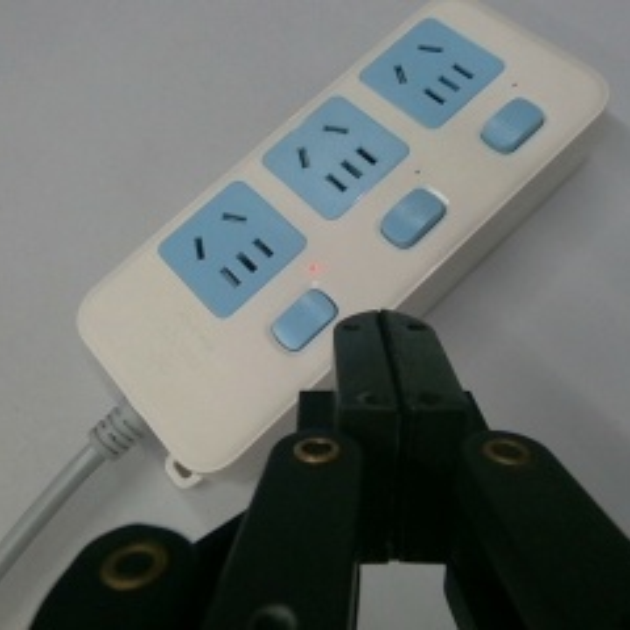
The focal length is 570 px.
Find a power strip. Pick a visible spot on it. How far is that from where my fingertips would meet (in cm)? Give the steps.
Where the fingertips would meet: at (364, 348), depth ≈ 11.2 cm
Power strip: at (360, 211), depth ≈ 16.6 cm
Ahead = object depth - fingertip depth = 16.6 - 11.2 = 5.4 cm
Right of the fingertips ≈ 0.3 cm
Down from the fingertips ≈ -3.6 cm
Straight-line distance = √(ahead² + right² + down²) = √(5.4² + 0.3² + (-3.6)²) = 6.5 cm
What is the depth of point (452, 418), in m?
0.074
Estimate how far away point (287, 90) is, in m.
0.223
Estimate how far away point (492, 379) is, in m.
0.171
